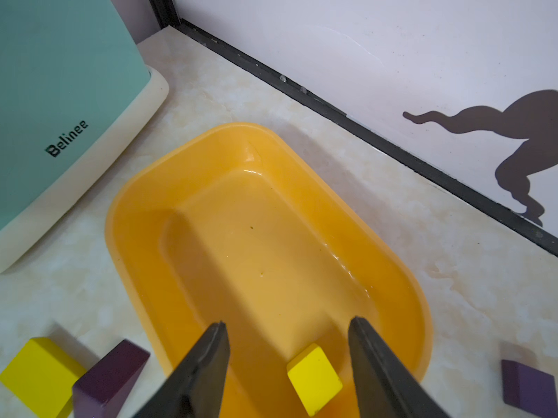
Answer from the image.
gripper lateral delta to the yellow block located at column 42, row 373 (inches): 8 to the left
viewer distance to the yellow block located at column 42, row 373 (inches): 7
